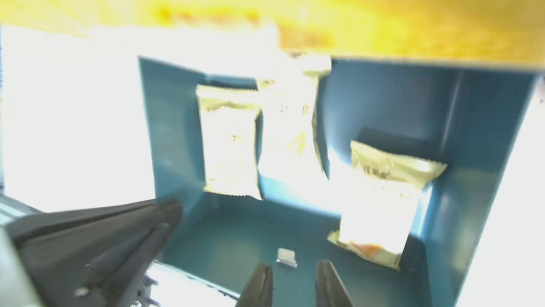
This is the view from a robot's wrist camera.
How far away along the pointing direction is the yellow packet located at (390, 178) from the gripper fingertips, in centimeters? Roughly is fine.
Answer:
7
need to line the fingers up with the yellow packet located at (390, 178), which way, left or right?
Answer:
right
